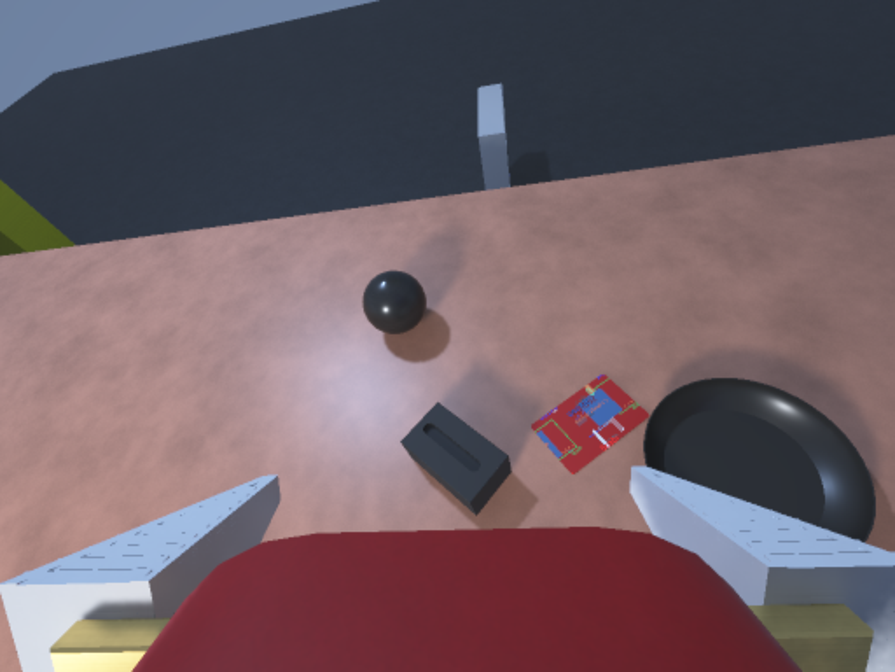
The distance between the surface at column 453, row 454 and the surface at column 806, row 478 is 25.8 centimetres.
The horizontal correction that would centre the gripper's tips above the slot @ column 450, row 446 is 10.1 centimetres.
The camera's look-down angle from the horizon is 52°.
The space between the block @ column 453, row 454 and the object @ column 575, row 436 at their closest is 3.7 centimetres.
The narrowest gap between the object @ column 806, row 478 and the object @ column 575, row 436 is 1.4 centimetres.
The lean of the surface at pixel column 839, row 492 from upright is 48°.
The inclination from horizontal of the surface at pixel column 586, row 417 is 0°.
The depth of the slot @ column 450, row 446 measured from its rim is 0.5 centimetres.
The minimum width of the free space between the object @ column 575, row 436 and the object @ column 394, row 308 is 15.4 centimetres.
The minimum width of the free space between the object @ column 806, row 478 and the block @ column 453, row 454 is 10.0 centimetres.
